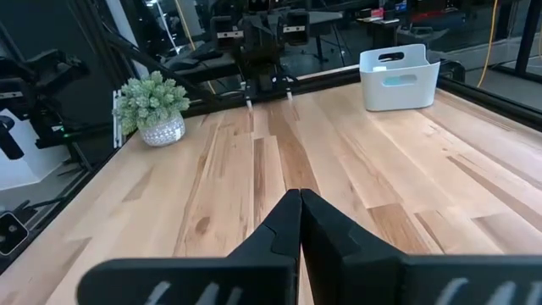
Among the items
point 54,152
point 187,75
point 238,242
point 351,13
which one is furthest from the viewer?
point 351,13

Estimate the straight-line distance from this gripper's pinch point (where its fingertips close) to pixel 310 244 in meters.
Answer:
0.028

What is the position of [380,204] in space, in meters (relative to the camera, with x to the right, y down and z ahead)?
(0.121, 0.060, 0.320)

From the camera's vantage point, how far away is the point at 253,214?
0.344 metres

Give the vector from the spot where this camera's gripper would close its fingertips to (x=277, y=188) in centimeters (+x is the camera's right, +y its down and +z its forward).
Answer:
(-1.0, 3.1, 27.4)

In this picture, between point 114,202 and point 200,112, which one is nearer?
point 114,202

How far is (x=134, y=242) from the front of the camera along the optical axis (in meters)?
0.339

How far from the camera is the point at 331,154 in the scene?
43.6 cm

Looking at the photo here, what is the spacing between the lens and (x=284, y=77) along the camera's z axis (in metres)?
0.731

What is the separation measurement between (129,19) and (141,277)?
12.893ft

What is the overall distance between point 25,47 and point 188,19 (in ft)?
6.354

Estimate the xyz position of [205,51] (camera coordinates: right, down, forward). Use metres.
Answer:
(-0.306, -0.433, 1.166)

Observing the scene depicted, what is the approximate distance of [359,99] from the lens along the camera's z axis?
0.617m

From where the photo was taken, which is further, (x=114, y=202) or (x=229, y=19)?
(x=229, y=19)

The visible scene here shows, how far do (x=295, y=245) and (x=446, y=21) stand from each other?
270.2 centimetres

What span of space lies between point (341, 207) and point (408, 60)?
1.545ft

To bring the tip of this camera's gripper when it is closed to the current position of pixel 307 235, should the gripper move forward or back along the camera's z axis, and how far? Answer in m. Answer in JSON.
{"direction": "back", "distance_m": 0.024}

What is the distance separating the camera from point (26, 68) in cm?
66.6

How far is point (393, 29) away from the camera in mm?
2219

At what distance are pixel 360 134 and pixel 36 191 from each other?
9.857 ft

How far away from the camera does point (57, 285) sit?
0.982 feet

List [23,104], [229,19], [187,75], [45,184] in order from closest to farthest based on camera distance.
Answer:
1. [229,19]
2. [23,104]
3. [187,75]
4. [45,184]

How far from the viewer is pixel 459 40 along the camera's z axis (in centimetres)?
321.5

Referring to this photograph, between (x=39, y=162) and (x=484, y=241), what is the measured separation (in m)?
3.369

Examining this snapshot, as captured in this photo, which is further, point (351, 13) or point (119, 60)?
point (351, 13)

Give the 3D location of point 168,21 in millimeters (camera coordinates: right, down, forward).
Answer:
(-1338, -1625, 3373)

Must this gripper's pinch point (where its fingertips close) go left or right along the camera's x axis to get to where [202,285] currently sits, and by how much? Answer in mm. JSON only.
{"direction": "left", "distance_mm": 20}
